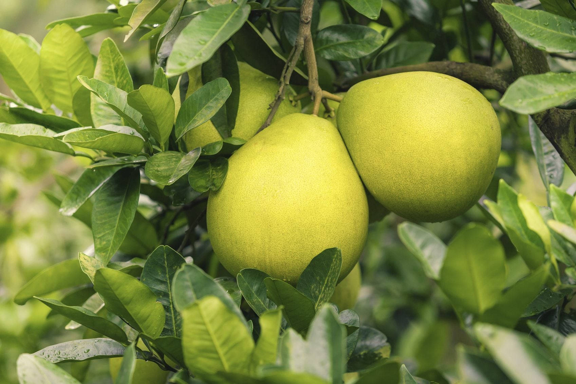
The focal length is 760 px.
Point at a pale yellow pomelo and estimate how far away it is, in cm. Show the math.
Pixel: (289, 201)
Edges: (226, 267), (343, 143)
Apparent span = sqrt((343 - 226)^2 + (267 - 143)^2) = 170 px
Actual span ≈ 15.1 cm
Depth = focal length * actual span / apparent span = 760 * 15.1 / 170 = 67.5 cm
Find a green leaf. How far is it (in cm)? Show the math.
Pixel: (114, 212)
Edges: (100, 260), (128, 168)
Apparent span = sqrt((128 - 100)^2 + (260 - 168)^2) = 96 px
Actual span ≈ 9.0 cm
Depth = focal length * actual span / apparent span = 760 * 9.0 / 96 = 71.2 cm
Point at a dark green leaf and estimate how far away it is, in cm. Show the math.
Pixel: (163, 284)
Edges: (158, 247), (171, 334)
Apparent span = sqrt((171 - 158)^2 + (334 - 247)^2) = 88 px
Actual span ≈ 7.6 cm
Depth = focal length * actual span / apparent span = 760 * 7.6 / 88 = 65.6 cm
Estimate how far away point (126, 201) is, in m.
0.72
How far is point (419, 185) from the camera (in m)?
0.69
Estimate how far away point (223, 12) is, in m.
0.65
